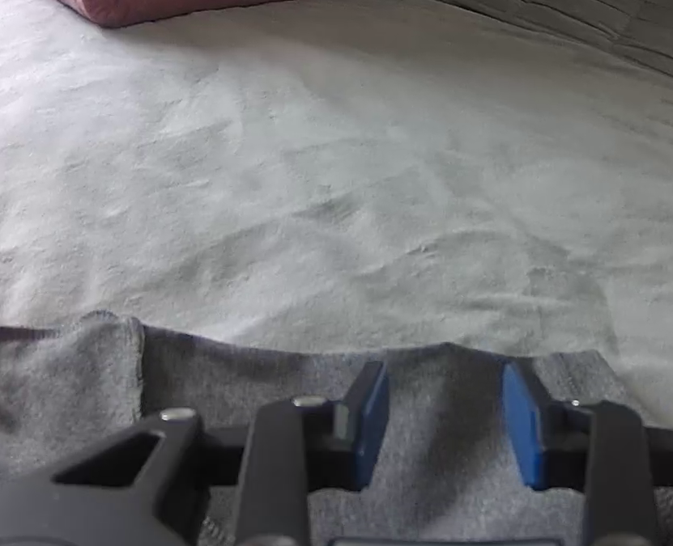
From the camera's viewpoint, is the point at [249, 288] closer in than the point at [244, 347]? Answer yes or no. No.
how far away is the point at [656, 150] from the camera in this shot
Measure in metres. 0.438
How distant is the point at [475, 125] from the point at [276, 516]? Measure in metres. 0.405
What's the 3D distance the point at [249, 288] to the point at [244, 347]? Measure in metres. 0.048
what is distance of the point at [332, 391] to the camera
Measure in metres. 0.220
